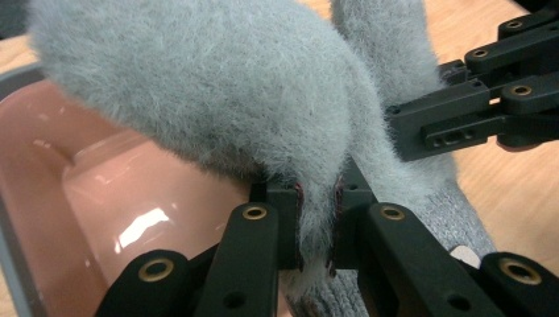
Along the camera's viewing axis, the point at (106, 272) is 20.6 cm out.
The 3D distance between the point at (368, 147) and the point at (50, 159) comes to 23.7 cm.
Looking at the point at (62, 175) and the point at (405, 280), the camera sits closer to the point at (405, 280).
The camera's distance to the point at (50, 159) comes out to 21.7 cm.
